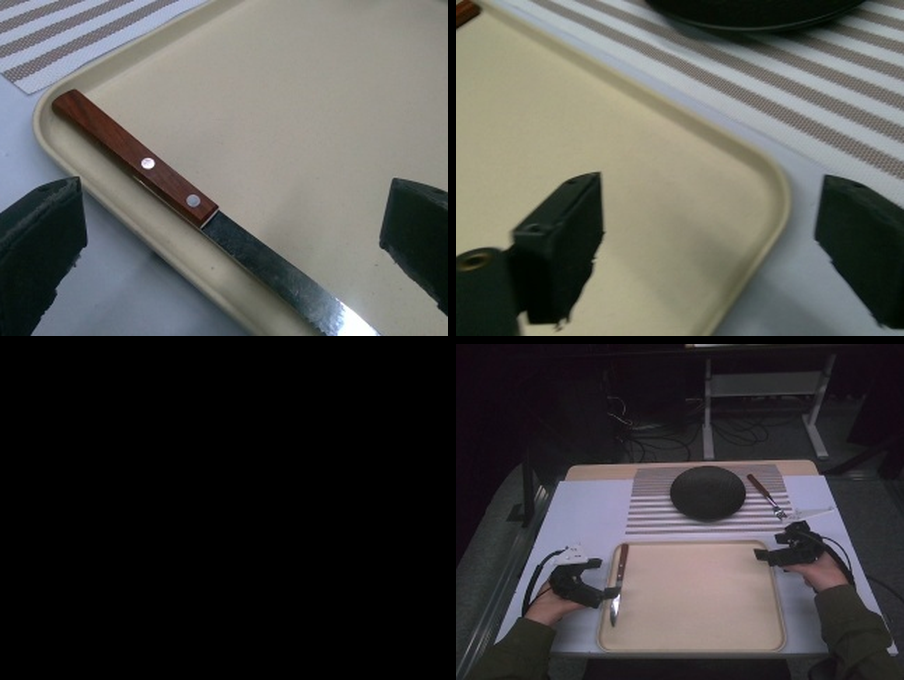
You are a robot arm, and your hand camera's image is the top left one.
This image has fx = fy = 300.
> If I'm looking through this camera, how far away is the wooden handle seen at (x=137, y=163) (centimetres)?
13.6cm
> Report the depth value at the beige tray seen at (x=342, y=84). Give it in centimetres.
21.6cm
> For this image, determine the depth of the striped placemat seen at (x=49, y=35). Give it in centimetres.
19.3cm
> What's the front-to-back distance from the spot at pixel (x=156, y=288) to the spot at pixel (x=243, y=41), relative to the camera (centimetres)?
10.2cm
